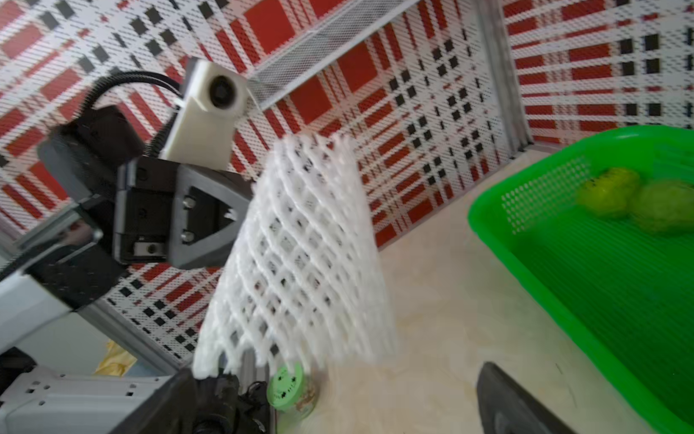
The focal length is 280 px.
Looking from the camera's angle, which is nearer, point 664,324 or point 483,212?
point 664,324

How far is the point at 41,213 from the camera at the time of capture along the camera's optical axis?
0.519 m

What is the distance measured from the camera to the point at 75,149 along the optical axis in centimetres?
21.3

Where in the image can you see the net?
(299, 261)

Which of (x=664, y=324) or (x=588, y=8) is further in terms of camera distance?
(x=588, y=8)

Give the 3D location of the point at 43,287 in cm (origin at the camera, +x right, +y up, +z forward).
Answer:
(-27.4, -5.9, 23.9)

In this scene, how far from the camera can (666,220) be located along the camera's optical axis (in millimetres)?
362

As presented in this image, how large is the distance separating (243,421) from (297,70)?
55.7cm

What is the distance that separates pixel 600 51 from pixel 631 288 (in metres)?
0.373

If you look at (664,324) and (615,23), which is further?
(615,23)

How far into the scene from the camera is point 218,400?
372 millimetres

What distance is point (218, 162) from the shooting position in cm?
22.7

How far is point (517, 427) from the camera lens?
80 millimetres

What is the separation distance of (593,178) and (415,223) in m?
0.369

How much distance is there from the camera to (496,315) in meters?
0.419

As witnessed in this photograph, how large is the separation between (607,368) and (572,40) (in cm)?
52.8

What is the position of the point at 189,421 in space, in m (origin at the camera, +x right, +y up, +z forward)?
(-0.052, -0.062, 0.089)

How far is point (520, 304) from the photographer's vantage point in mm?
415
